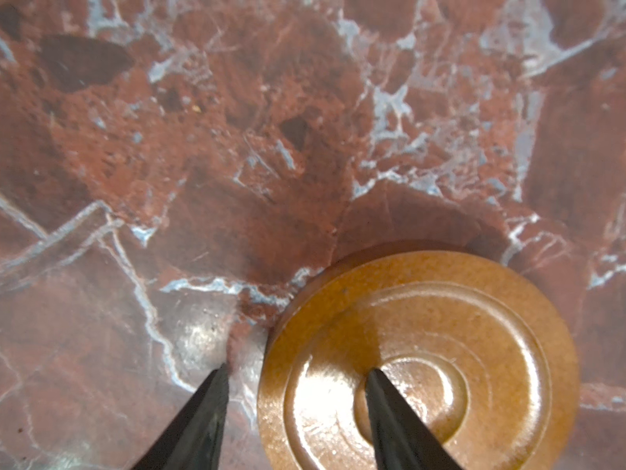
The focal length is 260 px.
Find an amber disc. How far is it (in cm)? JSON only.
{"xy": [440, 317], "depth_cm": 8.4}
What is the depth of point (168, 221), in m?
0.090
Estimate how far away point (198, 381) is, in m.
0.103
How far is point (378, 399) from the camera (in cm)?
8.2
